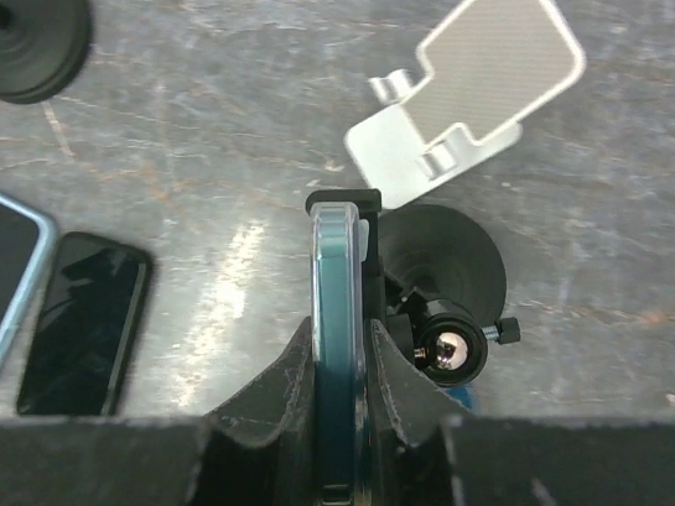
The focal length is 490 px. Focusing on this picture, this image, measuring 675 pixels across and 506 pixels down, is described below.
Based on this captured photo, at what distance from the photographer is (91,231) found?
14.65 inches

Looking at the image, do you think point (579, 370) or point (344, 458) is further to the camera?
point (579, 370)

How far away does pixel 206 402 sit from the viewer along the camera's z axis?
35.8 cm

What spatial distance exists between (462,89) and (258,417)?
0.741 feet

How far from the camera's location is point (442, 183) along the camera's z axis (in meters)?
0.340

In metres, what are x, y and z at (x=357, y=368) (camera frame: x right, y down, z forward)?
(0.004, 0.025, 0.103)

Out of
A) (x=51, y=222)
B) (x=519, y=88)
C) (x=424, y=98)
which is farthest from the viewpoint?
(x=51, y=222)

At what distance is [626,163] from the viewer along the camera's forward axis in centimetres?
32.7

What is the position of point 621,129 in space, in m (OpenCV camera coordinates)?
(0.196, -0.085, 0.328)

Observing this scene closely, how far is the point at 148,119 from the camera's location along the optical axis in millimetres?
369

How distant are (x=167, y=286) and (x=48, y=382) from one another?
0.376 feet

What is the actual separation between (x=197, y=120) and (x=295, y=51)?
0.089 meters

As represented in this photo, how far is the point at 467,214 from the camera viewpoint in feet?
1.111

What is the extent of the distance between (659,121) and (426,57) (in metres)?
0.183

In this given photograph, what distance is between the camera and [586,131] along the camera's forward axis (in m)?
0.330

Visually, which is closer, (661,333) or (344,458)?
(344,458)

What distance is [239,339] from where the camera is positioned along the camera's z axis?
1.169ft

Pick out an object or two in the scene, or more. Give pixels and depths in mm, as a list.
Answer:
- phone stand (452, 262): 322 mm
- white stand (483, 68): 245 mm
